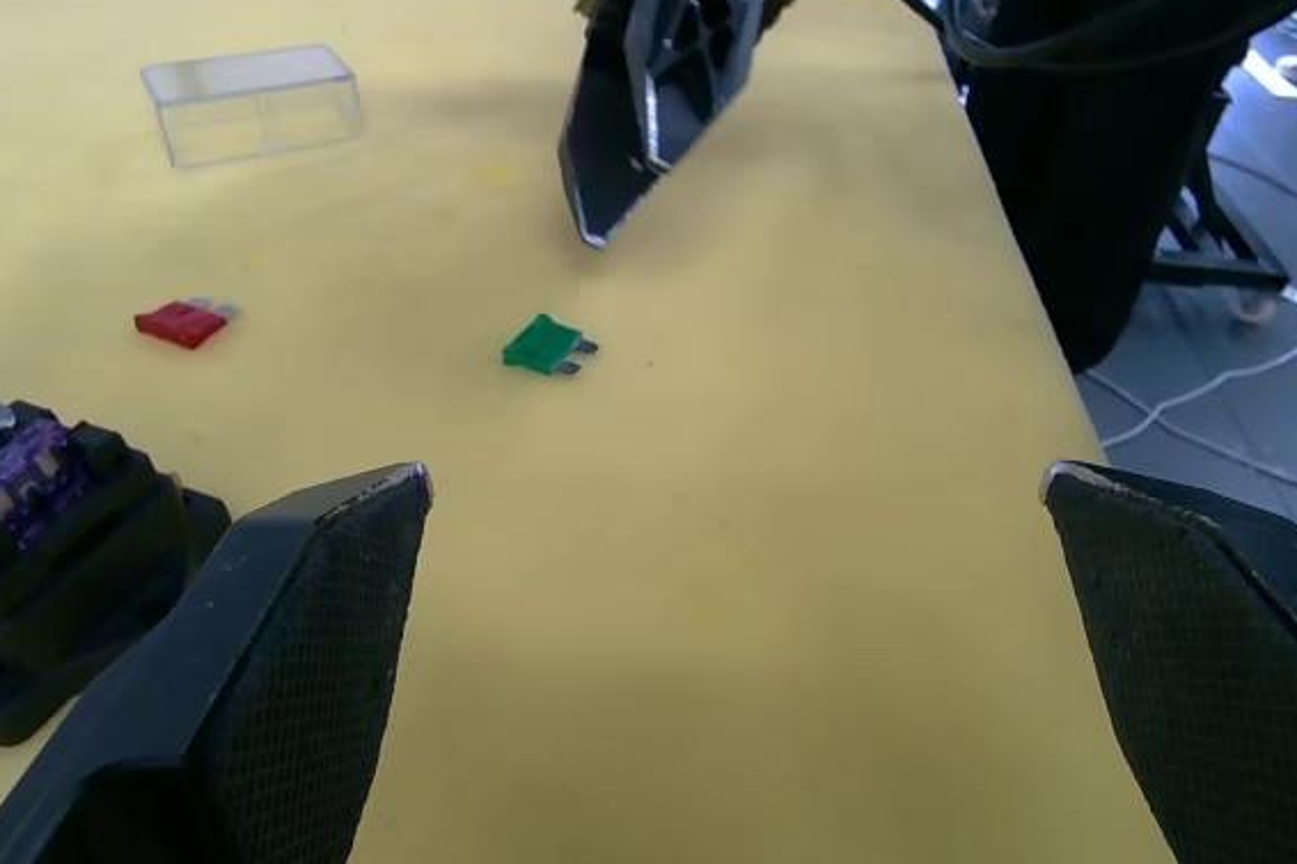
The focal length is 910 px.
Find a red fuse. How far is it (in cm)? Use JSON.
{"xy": [182, 321], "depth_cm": 22.6}
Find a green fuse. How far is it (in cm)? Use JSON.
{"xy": [544, 344], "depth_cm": 22.3}
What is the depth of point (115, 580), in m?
0.152
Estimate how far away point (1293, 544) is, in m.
0.072
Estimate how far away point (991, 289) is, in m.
0.257
